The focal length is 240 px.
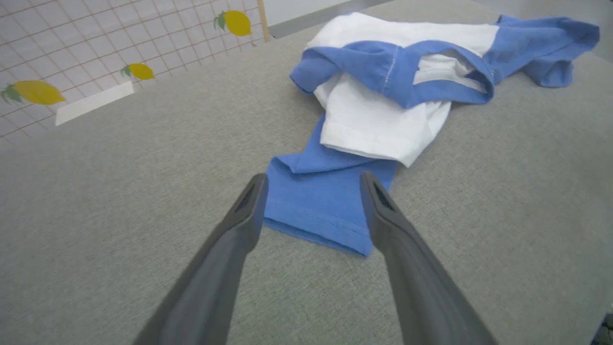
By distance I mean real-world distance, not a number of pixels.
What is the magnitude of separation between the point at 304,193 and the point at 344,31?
16.7 cm

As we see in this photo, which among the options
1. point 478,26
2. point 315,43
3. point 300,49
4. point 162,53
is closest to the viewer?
point 315,43

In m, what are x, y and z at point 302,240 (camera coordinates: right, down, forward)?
(-0.001, 0.055, 0.171)

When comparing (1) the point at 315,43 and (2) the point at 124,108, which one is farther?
(2) the point at 124,108

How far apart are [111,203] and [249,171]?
0.392ft

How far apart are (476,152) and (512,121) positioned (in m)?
0.070

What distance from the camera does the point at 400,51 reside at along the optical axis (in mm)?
187

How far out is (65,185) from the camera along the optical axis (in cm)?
20.9

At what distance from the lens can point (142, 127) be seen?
25.0 centimetres

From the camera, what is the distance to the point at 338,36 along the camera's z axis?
0.227 meters

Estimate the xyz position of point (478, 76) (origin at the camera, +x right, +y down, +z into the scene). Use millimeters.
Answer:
(184, -94, 241)

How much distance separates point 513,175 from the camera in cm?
20.3

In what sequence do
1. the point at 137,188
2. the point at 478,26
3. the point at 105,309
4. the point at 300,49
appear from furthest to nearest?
the point at 300,49 → the point at 478,26 → the point at 137,188 → the point at 105,309

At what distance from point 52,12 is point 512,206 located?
3.020ft

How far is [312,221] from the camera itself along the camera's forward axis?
0.550 feet

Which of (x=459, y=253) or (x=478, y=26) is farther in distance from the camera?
(x=478, y=26)

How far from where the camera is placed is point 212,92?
0.280 meters

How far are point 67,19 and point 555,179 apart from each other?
3.098 ft

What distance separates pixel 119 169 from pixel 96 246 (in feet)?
0.242

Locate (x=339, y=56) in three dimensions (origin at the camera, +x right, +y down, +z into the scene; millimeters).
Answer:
(29, -91, 195)

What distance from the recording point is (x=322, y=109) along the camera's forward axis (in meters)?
0.248

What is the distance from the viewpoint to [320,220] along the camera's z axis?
0.551 feet

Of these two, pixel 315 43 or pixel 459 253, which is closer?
pixel 459 253
